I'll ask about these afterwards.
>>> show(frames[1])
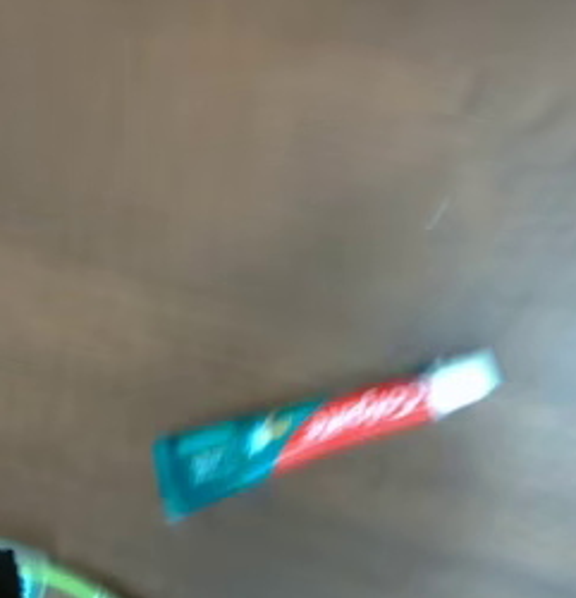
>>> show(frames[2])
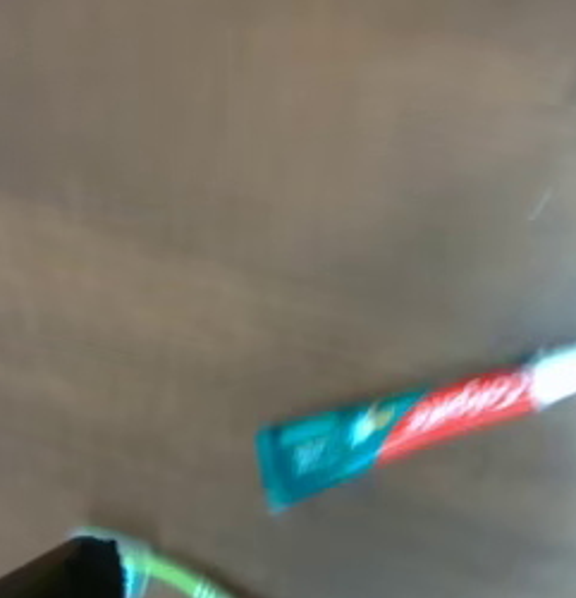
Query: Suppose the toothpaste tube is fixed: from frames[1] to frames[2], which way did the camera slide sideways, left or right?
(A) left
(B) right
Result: (A)
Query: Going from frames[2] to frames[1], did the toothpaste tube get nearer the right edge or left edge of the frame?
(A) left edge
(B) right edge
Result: (A)
